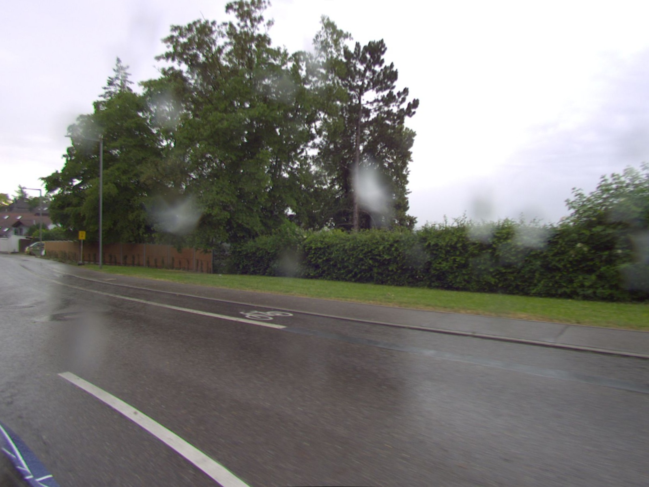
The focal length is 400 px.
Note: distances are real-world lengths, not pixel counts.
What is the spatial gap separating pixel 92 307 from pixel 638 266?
50.1ft

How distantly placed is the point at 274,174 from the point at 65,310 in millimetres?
15266

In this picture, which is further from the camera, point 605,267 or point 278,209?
point 278,209

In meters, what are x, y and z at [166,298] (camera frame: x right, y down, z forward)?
(-5.50, 1.85, 14.26)

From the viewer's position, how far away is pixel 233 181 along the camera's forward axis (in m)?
22.4

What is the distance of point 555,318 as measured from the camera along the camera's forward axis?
790 centimetres

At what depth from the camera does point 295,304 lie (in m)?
11.2

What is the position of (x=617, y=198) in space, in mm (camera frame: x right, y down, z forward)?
(8205, -1219, 11185)

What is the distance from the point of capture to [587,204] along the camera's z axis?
11.6 m

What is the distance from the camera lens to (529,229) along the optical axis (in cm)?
1345

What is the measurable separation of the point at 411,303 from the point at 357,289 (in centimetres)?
478

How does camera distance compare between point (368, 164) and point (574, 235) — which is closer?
point (574, 235)

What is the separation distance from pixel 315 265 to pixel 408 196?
22.9 meters

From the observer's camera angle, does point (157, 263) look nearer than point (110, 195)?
No

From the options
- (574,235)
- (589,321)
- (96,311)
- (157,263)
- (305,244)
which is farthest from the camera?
(157,263)

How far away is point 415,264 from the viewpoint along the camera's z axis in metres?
15.3

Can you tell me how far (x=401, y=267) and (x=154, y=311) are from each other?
9025 mm

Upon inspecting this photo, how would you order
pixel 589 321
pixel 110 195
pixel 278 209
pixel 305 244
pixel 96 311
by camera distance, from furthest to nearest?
pixel 110 195
pixel 278 209
pixel 305 244
pixel 96 311
pixel 589 321

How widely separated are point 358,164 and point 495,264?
22.5 meters

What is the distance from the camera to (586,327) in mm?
7112

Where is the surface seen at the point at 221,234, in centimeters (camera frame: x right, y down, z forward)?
(-529, -45, 2099)

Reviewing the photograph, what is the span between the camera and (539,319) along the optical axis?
787 cm

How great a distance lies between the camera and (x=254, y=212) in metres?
22.5
